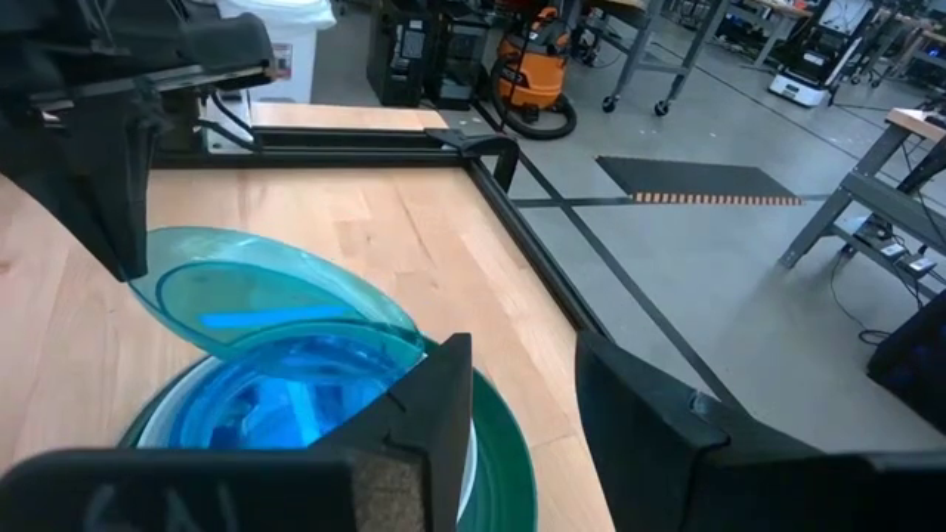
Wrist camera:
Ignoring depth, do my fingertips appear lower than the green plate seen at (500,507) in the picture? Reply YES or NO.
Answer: NO
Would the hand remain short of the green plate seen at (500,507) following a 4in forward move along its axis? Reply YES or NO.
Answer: YES
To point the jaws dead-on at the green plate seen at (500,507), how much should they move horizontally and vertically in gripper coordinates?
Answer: 0.2in to the right, then 7.4in down
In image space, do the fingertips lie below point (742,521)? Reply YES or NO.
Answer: NO
